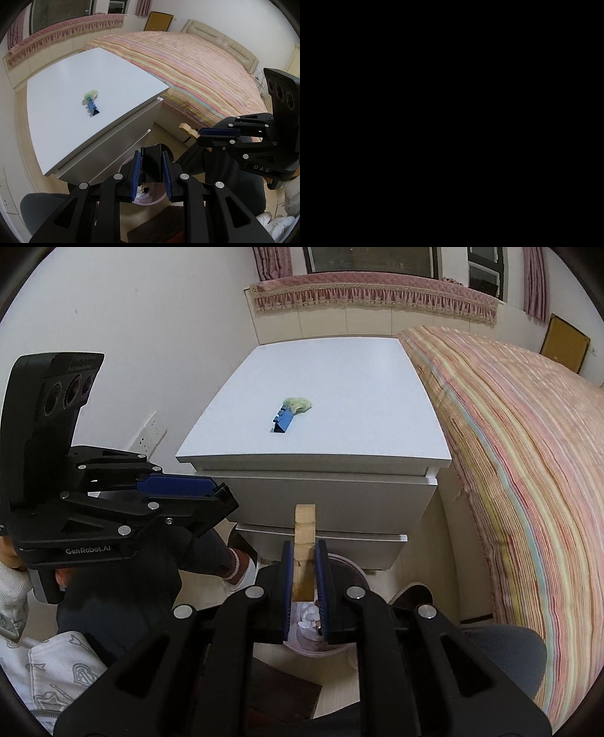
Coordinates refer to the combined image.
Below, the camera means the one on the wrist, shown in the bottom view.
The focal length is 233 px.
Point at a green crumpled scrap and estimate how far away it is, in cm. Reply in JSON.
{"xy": [299, 403], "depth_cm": 28.1}
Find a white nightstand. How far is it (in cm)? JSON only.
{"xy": [340, 371], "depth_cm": 34.6}
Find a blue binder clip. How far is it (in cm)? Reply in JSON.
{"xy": [284, 422], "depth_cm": 27.3}
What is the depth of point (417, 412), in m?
0.26
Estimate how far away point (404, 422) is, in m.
0.25
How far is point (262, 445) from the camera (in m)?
0.27
